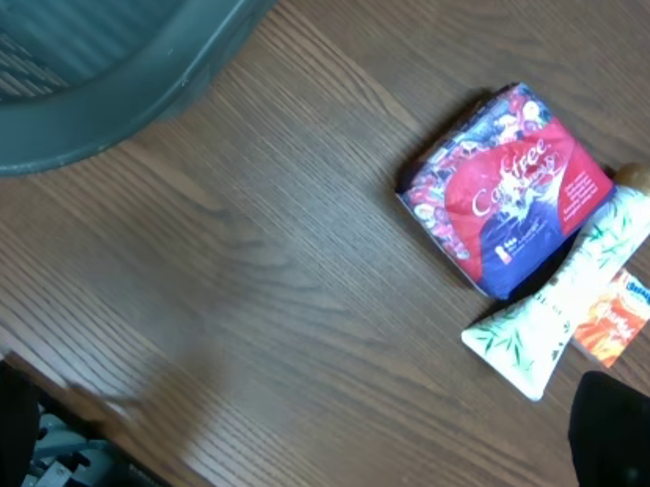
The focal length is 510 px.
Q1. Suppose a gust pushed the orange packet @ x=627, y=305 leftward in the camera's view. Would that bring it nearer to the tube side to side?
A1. yes

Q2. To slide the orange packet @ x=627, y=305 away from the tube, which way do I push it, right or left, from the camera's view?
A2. right

